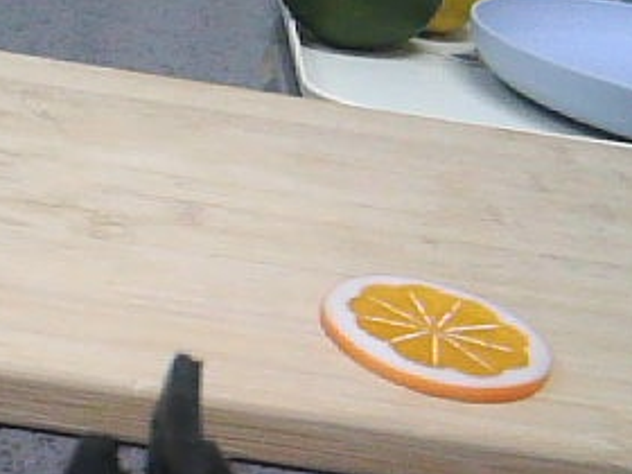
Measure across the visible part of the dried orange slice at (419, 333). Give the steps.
Actual size ≈ 5.8 cm
Opposite edges: (323, 302), (546, 376)
Size in the image = √((546 - 323)² + (376 - 302)²) = 235 px
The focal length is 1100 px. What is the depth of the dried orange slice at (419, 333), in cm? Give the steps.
Distance from the camera = focal length · actual size / size in the image = 1100 · 5.8 / 235 = 27.1 cm
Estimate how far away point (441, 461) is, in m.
0.255
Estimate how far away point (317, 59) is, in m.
0.586
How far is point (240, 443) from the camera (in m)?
0.256
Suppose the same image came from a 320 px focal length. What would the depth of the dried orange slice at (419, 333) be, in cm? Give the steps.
Distance from the camera = focal length · actual size / size in the image = 320 · 5.8 / 235 = 7.9 cm
